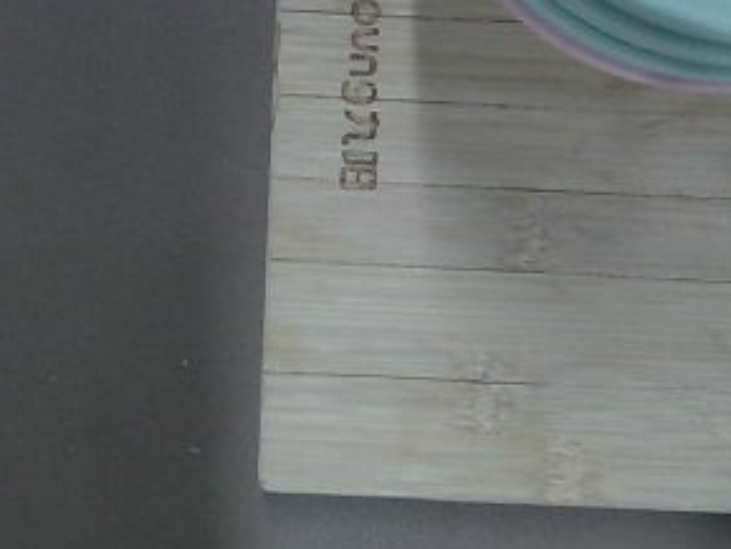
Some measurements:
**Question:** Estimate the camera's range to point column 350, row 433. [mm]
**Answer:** 323 mm

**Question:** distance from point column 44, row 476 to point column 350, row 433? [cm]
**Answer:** 9.0 cm

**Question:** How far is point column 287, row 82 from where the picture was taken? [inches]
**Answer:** 12.4 in

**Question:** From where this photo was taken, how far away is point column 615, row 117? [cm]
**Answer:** 31.4 cm

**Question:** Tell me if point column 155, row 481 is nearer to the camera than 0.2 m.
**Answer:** no

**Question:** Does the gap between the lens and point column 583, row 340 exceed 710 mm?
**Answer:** no

